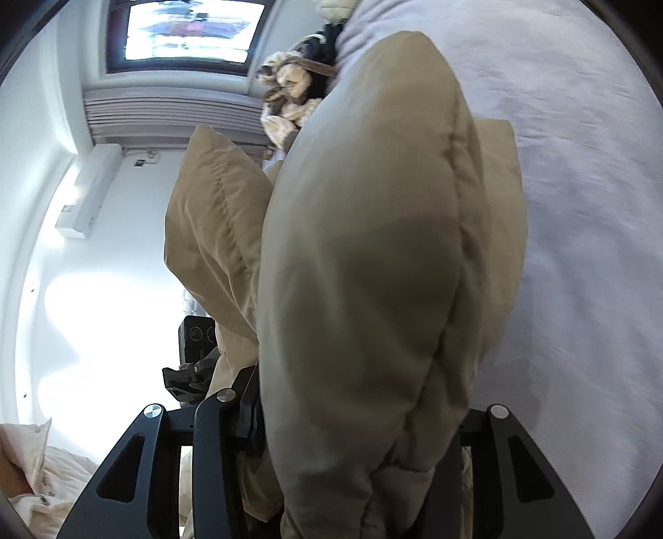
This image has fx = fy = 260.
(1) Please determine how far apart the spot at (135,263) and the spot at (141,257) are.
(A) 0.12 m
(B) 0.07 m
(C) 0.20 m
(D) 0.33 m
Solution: B
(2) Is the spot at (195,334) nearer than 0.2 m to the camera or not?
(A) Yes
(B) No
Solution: B
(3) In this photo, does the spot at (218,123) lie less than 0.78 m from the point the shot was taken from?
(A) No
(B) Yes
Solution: A
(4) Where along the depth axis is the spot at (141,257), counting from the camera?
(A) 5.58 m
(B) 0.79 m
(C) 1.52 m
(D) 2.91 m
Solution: C
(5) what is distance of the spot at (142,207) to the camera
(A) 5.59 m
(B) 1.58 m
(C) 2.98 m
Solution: B
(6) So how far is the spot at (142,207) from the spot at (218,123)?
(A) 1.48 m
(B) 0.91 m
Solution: B
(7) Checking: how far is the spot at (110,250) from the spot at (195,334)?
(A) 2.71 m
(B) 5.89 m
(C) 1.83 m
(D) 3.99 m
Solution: C
